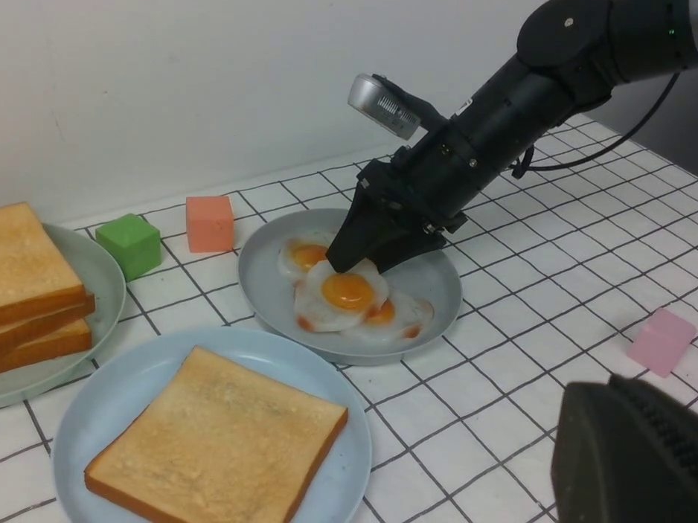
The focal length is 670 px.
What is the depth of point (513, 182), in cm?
75.2
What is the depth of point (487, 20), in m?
0.751
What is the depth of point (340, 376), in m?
0.454
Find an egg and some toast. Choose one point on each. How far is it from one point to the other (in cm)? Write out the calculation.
Egg: pixel (335, 297), depth ≈ 52.6 cm
Toast: pixel (213, 460), depth ≈ 38.9 cm
Difference in the image plane ≈ 11.2 cm
Depth difference = 52.6 - 38.9 = 13.7 cm
Straight-line distance = √(difference in the image plane² + depth difference²) = √(11.2² + 13.7²) = 17.7 cm
